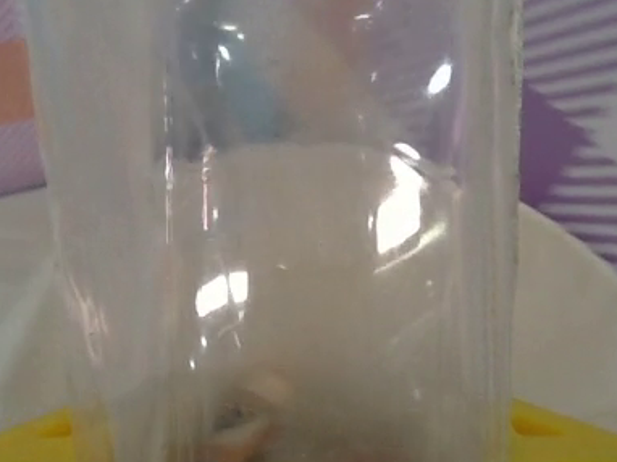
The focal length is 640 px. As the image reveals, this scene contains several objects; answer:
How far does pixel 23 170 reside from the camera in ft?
2.08

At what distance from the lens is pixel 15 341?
0.21 m

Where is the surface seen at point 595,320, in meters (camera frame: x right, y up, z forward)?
(0.126, -0.039, 0.286)

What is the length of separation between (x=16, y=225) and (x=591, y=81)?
20.92 inches

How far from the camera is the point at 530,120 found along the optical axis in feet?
1.00

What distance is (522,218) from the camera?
300 millimetres

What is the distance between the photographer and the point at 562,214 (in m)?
0.30

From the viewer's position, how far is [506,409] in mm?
85

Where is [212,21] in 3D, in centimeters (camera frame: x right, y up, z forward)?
(-2.1, 4.5, 13.2)

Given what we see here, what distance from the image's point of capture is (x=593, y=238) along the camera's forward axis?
0.29m

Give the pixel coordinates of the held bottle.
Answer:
[280,189]

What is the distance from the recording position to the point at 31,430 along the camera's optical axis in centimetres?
7.9

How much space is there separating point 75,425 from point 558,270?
257 mm
